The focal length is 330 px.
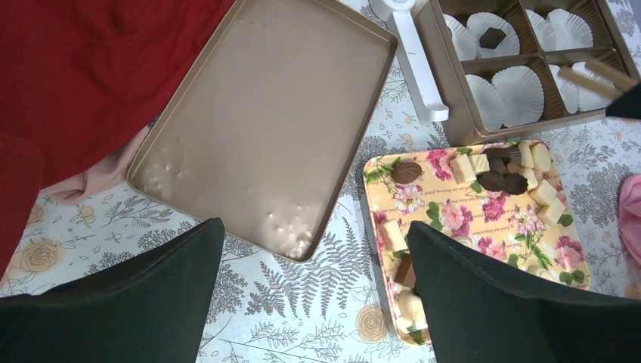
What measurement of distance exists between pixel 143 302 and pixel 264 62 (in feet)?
1.160

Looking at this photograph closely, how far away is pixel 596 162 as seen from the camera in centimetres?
50.0

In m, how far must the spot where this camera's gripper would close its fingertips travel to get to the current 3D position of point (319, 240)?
0.207

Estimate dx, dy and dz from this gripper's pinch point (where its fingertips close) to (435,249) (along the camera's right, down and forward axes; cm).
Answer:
(4.2, 0.4, -3.4)

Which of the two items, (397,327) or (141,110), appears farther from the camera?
(397,327)

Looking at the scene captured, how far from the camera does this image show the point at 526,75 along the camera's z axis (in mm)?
464

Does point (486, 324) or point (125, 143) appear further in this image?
point (125, 143)

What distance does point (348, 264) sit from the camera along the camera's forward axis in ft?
1.184

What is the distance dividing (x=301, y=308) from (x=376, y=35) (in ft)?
1.176

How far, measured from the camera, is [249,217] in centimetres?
34.4

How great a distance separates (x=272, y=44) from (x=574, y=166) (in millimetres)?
473

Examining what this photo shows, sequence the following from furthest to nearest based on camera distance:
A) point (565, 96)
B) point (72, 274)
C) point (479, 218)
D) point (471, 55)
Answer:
point (565, 96), point (471, 55), point (479, 218), point (72, 274)

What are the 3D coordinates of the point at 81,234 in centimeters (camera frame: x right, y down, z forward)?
(-22.4, 4.6, 29.9)

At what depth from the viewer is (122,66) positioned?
1.065 ft

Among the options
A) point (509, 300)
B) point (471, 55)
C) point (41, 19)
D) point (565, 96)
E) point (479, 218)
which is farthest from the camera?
point (565, 96)

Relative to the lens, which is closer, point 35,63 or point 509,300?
point 509,300

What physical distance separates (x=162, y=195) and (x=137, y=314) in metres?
0.274

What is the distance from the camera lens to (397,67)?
0.438 m

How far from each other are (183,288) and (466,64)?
0.438 metres

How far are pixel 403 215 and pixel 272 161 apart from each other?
166 mm

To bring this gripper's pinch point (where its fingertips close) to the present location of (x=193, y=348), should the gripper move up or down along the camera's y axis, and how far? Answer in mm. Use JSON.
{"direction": "down", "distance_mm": 39}

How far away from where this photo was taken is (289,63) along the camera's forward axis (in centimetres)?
39.6

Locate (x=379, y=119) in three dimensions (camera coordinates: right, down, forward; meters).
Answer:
(0.073, -0.083, 0.413)

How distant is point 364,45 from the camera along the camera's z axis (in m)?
0.430

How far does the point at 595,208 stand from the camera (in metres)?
0.479

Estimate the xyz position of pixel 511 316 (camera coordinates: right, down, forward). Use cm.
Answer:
(4.1, 2.9, 7.0)

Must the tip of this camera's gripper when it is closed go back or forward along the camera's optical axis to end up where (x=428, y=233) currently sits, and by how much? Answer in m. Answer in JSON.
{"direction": "back", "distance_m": 0.025}
